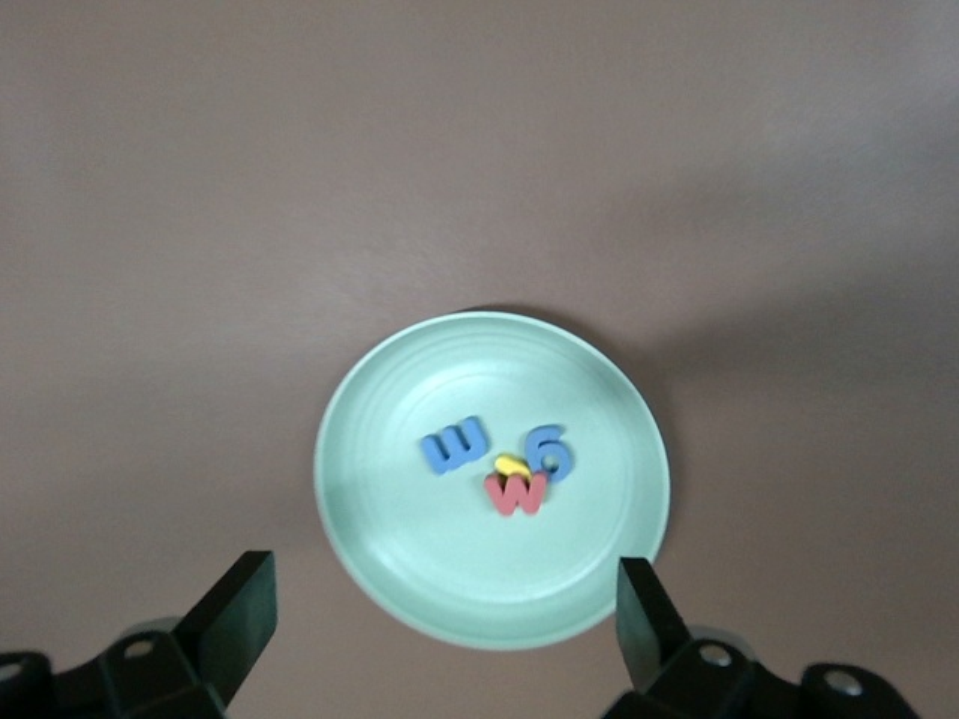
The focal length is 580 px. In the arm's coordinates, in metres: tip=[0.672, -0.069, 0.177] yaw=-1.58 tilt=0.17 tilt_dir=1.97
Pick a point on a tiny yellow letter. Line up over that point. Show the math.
Tiny yellow letter: at (511, 465)
Where the gripper would land: (513, 425)
Error right in the image: about -0.002 m
Error up in the image: about -0.022 m
Image right, in the arm's axes = (cos(yaw), sin(yaw)) = (cos(-1.58), sin(-1.58)) = (-0.009, -1.000)
Image up, in the arm's axes = (-sin(yaw), cos(yaw)) = (1.000, -0.009)
Move = error right * image right + error up * image up = -0.002 * (-0.009, -1.000) + (-0.022) * (1.000, -0.009) = (-0.022, 0.002) m
Goal = tip + move = (0.672, -0.069) + (-0.022, 0.002) = (0.650, -0.067) m
Distance to move = sqrt((-0.022)^2 + 0.002^2) = 0.022 m
Lined up before moving (within 0.02 m)? 0.022 >= 0.02, so no
